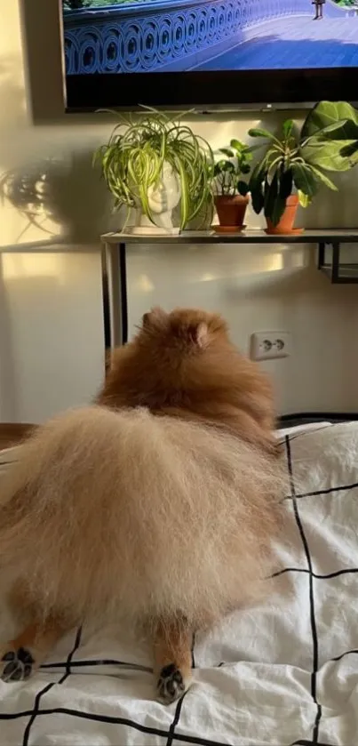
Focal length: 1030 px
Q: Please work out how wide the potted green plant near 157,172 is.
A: The potted green plant near 157,172: about 0.4 m.
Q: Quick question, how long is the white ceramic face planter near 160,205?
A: Estimated 0.2 m.
